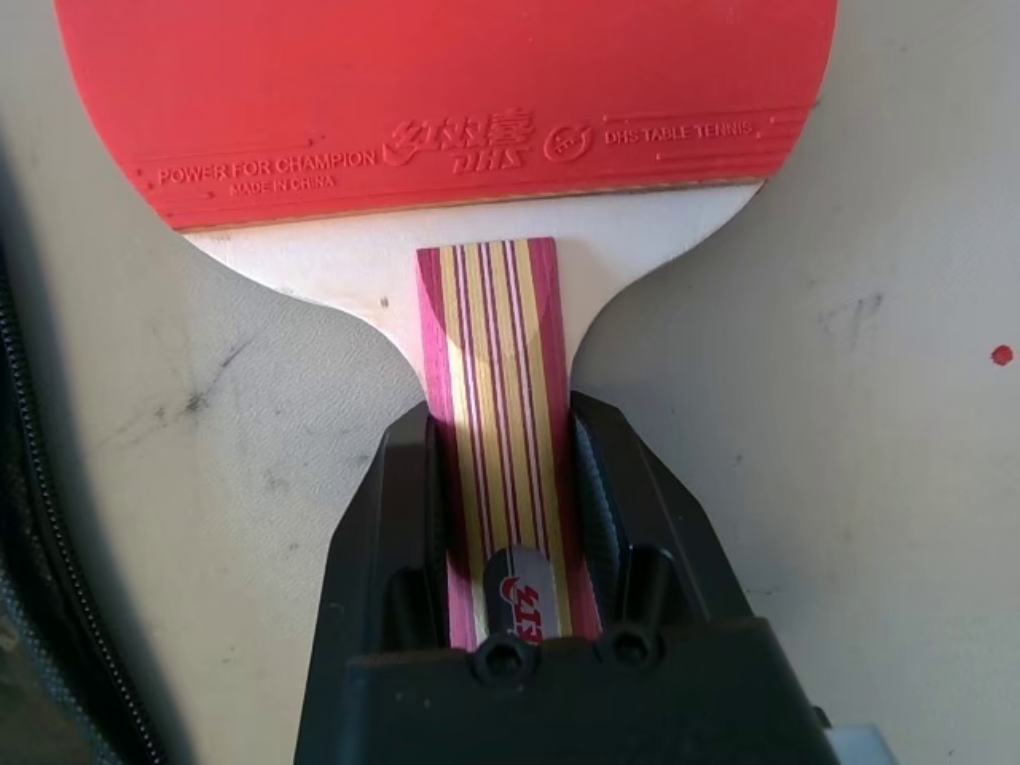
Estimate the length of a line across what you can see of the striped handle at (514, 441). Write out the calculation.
True span ≈ 2.3 cm
Opposite edges: (443, 448), (568, 436)
Apparent span = √((568 − 443)² + (448 − 436)²) = 126 px
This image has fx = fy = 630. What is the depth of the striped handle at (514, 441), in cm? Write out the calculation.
Depth = focal length × true span ÷ apparent span = 630 × 2.3 ÷ 126 = 11.5 cm
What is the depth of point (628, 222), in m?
0.119
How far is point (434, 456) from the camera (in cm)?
10.9
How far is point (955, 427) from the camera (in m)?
0.143
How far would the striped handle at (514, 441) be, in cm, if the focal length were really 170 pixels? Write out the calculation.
Depth = focal length × true span ÷ apparent span = 170 × 2.3 ÷ 126 = 3.1 cm
